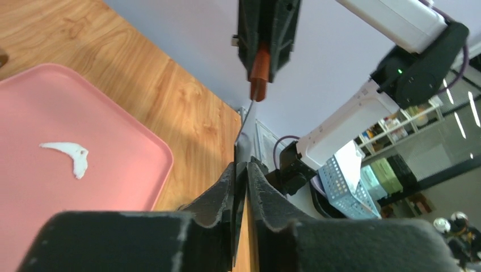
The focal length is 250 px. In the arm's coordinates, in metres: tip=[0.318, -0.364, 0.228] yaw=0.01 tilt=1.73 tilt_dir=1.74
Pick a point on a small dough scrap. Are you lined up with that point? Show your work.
Small dough scrap: pixel (71, 148)
Going straight down, the gripper lands: below the image
Offset right in the image ≈ -0.087 m
Offset up in the image ≈ 0.118 m
Image right, in the arm's axes = (cos(yaw), sin(yaw)) = (cos(0.01), sin(0.01)) = (1.000, 0.010)
Image up, in the arm's axes = (-sin(yaw), cos(yaw)) = (-0.010, 1.000)
Move = offset right × image right + offset up × image up = -0.087 × (1.000, 0.010) + 0.118 × (-0.010, 1.000) = (-0.088, 0.117) m
Target = tip + move = (0.318, -0.364) + (-0.088, 0.117) = (0.230, -0.247) m
Distance to move = √((-0.088)² + 0.117²) = 0.146 m
Lined up (within 0.02 m)? 0.146 ≥ 0.02, so no
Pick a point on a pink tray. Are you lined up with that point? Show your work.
Pink tray: pixel (55, 110)
Going straight down, the gripper lands: below the image
Offset right in the image ≈ -0.128 m
Offset up in the image ≈ 0.158 m
Image right, in the arm's axes = (cos(yaw), sin(yaw)) = (cos(0.01), sin(0.01)) = (1.000, 0.010)
Image up, in the arm's axes = (-sin(yaw), cos(yaw)) = (-0.010, 1.000)
Move = offset right × image right + offset up × image up = -0.128 × (1.000, 0.010) + 0.158 × (-0.010, 1.000) = (-0.130, 0.157) m
Target = tip + move = (0.318, -0.364) + (-0.130, 0.157) = (0.188, -0.207) m
Distance to move = √((-0.130)² + 0.157²) = 0.204 m
Lined up (within 0.02 m)? 0.204 ≥ 0.02, so no
